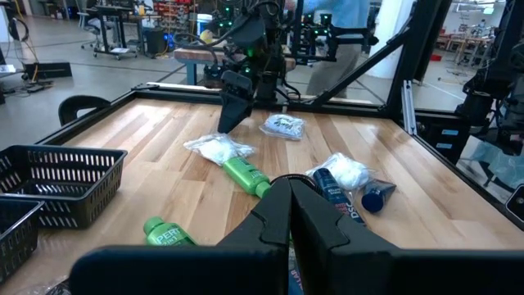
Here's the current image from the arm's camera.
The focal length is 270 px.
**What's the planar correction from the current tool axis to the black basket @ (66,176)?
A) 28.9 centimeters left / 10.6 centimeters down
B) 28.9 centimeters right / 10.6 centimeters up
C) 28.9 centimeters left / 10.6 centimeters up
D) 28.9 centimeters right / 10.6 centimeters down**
A) 28.9 centimeters left / 10.6 centimeters down

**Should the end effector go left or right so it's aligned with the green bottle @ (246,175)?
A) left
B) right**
A) left

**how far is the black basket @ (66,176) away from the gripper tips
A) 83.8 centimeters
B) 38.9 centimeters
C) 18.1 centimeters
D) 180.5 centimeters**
B) 38.9 centimeters

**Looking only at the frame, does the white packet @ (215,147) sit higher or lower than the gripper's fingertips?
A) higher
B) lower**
A) higher

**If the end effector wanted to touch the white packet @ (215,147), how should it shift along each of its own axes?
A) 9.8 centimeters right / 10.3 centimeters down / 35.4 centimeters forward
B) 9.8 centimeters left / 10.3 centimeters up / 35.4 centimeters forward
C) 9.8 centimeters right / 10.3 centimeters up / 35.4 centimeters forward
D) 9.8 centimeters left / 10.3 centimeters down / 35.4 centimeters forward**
D) 9.8 centimeters left / 10.3 centimeters down / 35.4 centimeters forward

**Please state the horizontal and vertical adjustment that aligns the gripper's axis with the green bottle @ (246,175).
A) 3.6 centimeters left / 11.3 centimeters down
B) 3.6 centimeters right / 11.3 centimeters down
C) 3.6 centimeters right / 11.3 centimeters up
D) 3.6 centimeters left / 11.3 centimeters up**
A) 3.6 centimeters left / 11.3 centimeters down

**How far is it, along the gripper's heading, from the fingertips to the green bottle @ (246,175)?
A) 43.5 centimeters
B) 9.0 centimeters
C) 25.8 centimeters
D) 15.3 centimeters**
C) 25.8 centimeters

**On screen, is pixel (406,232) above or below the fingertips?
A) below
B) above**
A) below

